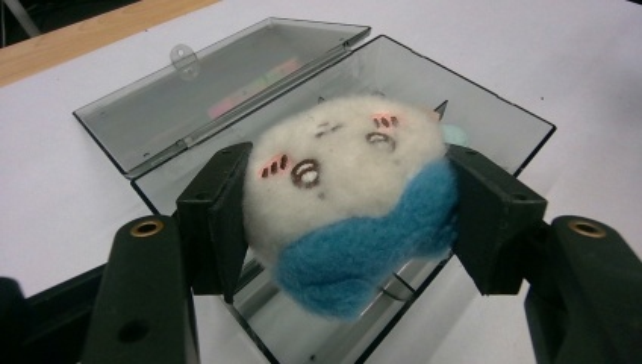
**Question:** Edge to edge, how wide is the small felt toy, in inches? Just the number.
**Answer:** 2.2

